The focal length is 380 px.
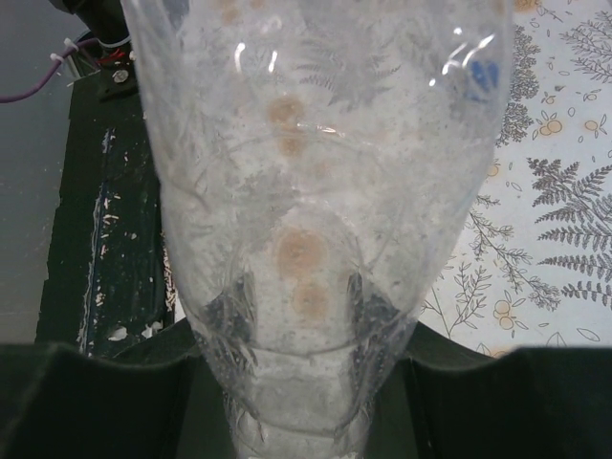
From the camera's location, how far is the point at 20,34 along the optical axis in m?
0.553

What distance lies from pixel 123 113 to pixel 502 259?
41.5 centimetres

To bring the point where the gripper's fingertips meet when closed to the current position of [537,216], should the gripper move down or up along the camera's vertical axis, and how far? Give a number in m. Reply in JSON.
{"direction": "up", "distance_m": 0.031}

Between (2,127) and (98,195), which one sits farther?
(2,127)

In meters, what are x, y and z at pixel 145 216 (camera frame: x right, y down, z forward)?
(-0.156, -0.017, 0.364)

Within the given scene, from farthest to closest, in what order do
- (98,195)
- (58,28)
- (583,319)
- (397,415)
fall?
1. (58,28)
2. (98,195)
3. (583,319)
4. (397,415)

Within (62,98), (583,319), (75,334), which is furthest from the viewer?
(62,98)

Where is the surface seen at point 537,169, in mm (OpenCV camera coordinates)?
(172, -48, 277)

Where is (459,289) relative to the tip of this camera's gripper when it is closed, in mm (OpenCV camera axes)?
(107, 19, 110)

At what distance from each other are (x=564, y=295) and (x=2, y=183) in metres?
0.565

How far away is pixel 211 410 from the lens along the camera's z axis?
2.87 inches

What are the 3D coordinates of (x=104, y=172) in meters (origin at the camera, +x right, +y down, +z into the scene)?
(-0.214, -0.065, 0.396)

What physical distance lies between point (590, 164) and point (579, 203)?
0.032 metres

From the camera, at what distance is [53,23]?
0.545 m

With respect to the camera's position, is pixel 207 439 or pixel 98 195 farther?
pixel 98 195

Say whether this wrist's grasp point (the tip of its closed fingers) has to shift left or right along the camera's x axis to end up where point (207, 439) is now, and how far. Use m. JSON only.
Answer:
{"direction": "left", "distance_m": 0.018}

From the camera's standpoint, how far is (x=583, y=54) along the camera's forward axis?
0.994 ft

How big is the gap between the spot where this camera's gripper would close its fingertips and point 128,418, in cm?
10.5

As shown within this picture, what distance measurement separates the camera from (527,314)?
0.242m

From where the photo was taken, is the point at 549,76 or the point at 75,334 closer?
the point at 549,76

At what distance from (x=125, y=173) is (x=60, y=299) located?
13.8 centimetres

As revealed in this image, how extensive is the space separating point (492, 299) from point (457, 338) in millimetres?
36

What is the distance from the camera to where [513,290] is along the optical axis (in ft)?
0.820

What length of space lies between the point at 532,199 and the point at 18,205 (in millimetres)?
503

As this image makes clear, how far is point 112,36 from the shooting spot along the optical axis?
0.445 metres

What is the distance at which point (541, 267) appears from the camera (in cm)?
25.1

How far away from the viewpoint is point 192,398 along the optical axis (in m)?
0.062
